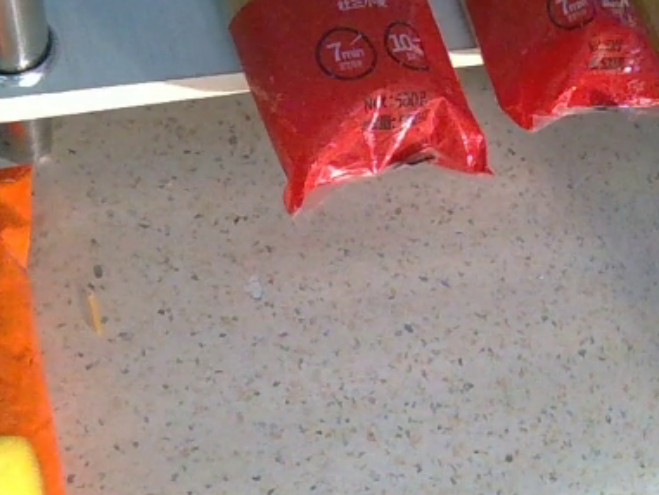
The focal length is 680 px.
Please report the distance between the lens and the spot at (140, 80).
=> approximately 23.6 centimeters
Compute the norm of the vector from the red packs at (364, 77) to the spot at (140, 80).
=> approximately 7.8 centimeters
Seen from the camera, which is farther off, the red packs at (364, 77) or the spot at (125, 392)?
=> the spot at (125, 392)
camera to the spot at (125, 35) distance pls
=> approximately 23.9 centimeters
